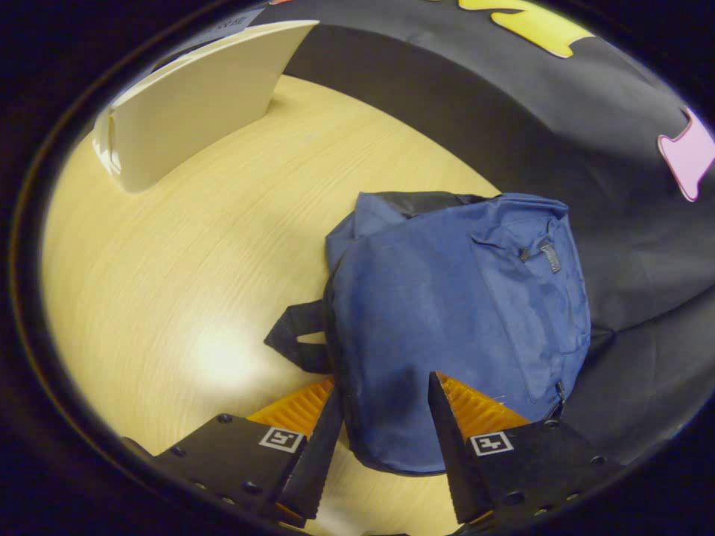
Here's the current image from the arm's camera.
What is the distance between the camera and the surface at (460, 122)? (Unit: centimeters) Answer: 30.2 cm
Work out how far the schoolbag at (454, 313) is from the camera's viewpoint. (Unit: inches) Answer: 7.3 in
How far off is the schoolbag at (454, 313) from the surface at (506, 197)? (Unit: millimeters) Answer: 190 mm
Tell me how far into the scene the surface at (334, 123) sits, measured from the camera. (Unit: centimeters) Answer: 29.1 cm
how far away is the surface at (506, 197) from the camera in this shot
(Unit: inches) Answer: 9.7 in
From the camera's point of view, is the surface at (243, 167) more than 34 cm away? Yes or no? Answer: no
